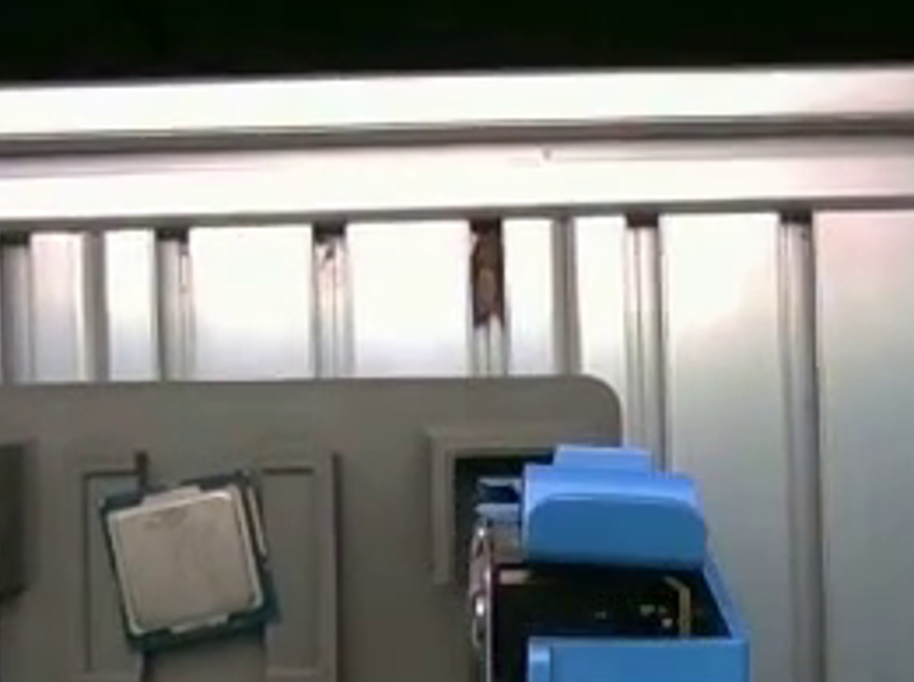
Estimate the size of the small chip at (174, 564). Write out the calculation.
Real size ≈ 3.6 cm
Endpoints: (117, 576), (265, 547)
Size in the image = √((265 - 117)² + (576 - 547)²) = 151 px
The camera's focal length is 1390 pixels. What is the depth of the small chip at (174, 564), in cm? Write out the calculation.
Depth = focal length × real size / size in the image = 1390 × 3.6 / 151 = 33.1 cm
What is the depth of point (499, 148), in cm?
35.4
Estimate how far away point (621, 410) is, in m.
0.348
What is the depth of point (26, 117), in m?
0.347
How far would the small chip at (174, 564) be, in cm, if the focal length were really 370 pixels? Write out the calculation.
Depth = focal length × real size / size in the image = 370 × 3.6 / 151 = 8.8 cm
